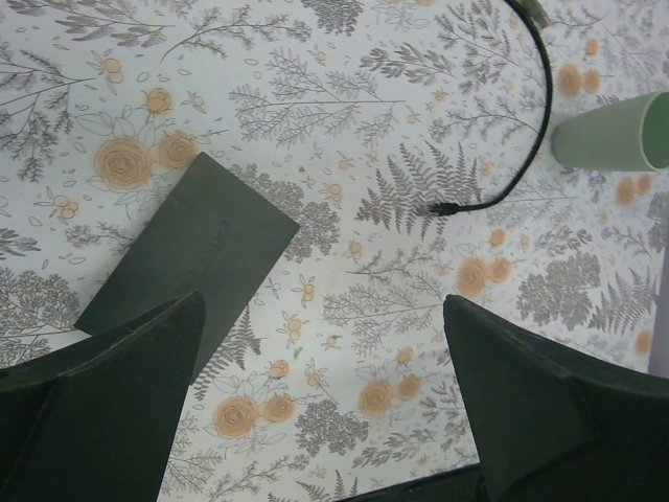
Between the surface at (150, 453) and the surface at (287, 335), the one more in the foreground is the surface at (150, 453).
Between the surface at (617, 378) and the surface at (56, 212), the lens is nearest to the surface at (617, 378).
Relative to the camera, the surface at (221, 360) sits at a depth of 0.362 m.
